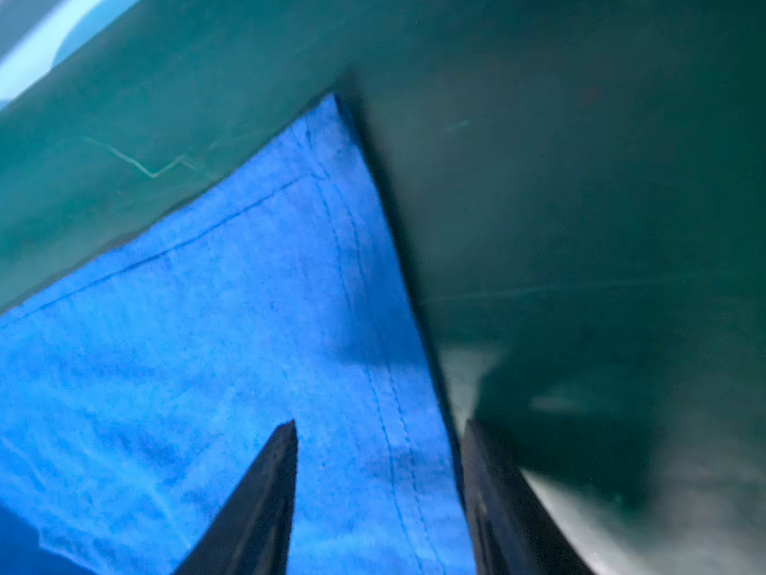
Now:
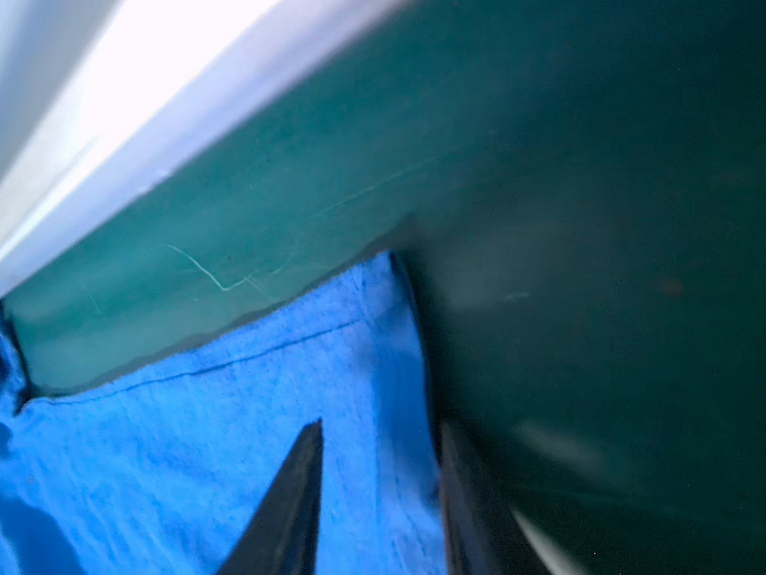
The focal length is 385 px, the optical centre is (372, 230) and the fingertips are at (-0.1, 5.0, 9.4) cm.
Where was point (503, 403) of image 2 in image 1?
[450, 227]
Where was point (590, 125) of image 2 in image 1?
out of view
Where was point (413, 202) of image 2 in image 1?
[357, 49]
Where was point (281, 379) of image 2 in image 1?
[224, 254]
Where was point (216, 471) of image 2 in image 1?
[155, 366]
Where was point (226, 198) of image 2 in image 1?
[150, 74]
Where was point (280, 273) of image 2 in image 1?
[217, 146]
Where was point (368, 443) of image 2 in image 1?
[316, 298]
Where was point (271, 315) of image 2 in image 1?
[208, 193]
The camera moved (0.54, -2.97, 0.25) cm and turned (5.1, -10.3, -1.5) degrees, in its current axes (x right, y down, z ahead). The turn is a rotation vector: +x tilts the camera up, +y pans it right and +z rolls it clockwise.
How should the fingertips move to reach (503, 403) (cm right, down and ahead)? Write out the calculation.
Match in image 1: (450, 227)
Lens distortion: small, but non-square pixels can throw off triangulation
Estimated depth ≈ 8.9 cm
Right of the camera ≈ 3.0 cm
Down from the camera ≈ 3.8 cm
From the fingertips = (right, down, depth) − fingertips = (3.0, 3.8, 8.9) − (-0.1, 5.0, 9.4) = (3.1, -1.2, -0.5) cm
Would the fingertips close on that exact spot? maybe
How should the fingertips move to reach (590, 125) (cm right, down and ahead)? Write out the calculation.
Match in image 1: out of view, so can't triangulate
Estimated depth ≈ 8.0 cm
Right of the camera ≈ 4.5 cm
Down from the camera ≈ -2.0 cm
From the fingertips = (right, down, depth) − fingertips = (4.5, -2.0, 8.0) − (-0.1, 5.0, 9.4) = (4.6, -7.0, -1.4) cm
Would the fingertips close on that exact spot? no
